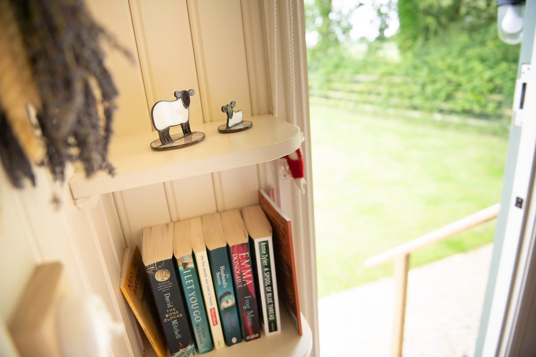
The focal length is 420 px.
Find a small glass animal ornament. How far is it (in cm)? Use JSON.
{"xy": [174, 118], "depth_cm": 57.1}
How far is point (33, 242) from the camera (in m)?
0.397
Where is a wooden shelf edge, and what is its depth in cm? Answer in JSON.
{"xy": [190, 158], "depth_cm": 52.1}
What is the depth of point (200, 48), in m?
0.674
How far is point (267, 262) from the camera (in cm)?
66.7
